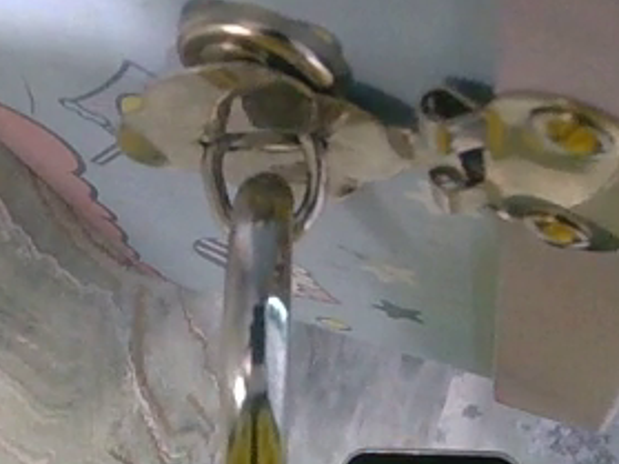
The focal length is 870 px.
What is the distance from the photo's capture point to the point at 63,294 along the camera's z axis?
136 millimetres

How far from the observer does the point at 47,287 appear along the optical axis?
131mm

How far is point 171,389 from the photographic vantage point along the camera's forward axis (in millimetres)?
191

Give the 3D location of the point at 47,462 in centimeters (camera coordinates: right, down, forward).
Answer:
(-4.5, 3.9, 14.6)

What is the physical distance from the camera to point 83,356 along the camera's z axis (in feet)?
0.48

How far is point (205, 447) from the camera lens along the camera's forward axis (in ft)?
0.73

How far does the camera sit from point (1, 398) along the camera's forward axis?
0.416ft

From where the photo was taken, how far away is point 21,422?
5.29 inches

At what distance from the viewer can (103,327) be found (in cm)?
15.2

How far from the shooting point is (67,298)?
13.8cm
